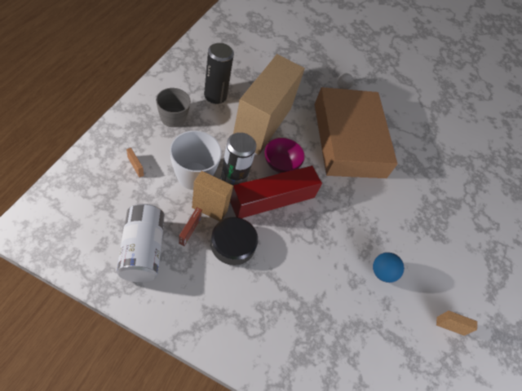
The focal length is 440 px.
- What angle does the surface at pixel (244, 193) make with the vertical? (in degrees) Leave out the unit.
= 90
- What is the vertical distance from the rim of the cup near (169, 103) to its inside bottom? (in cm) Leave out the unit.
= 5
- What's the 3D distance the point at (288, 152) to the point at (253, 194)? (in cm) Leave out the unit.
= 17
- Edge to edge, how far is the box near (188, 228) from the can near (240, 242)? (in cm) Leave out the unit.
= 3
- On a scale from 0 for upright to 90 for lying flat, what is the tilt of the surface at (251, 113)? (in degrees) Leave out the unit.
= 0
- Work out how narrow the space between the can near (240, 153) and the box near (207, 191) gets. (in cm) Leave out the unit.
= 4
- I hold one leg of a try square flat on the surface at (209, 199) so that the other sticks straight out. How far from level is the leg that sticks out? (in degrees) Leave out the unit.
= 0
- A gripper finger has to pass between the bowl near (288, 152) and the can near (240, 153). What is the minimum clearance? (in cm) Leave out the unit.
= 5
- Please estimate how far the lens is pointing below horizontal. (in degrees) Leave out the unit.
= 57
